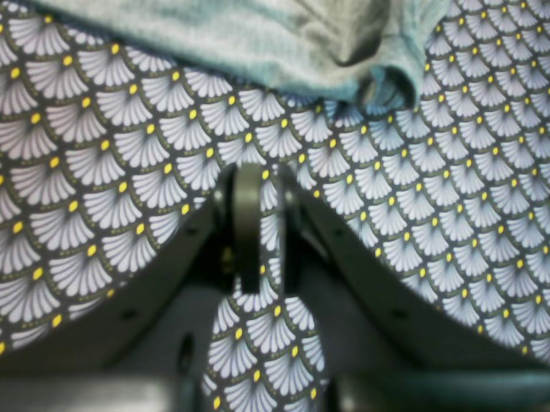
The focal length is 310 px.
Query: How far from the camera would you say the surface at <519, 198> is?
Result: That's 0.27m.
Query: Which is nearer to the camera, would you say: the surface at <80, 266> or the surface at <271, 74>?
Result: The surface at <80, 266>, it seems.
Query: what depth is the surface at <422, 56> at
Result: 0.19m from the camera.
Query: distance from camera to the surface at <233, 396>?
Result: Approximately 0.18m.
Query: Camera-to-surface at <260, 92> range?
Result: About 0.21m from the camera.
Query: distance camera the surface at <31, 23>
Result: The camera is 0.18m from the surface at <31, 23>.
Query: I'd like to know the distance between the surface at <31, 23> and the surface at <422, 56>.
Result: I'd say 0.23m.
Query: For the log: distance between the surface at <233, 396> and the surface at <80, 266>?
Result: Around 0.11m.
